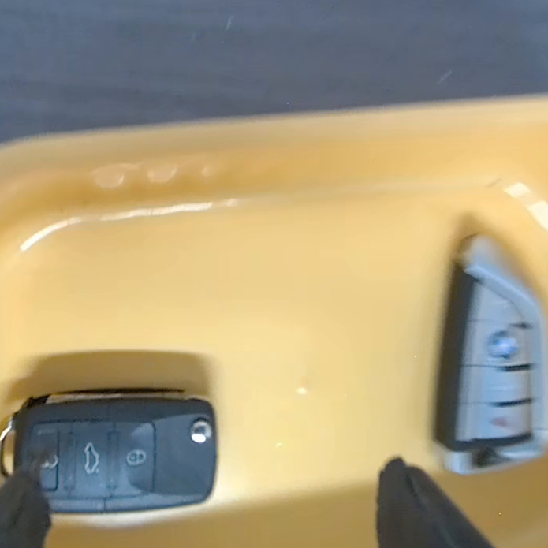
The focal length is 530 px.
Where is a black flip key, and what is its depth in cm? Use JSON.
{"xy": [117, 449], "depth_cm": 16.1}
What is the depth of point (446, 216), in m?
0.197
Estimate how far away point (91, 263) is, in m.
0.175
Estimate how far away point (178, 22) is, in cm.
19.1
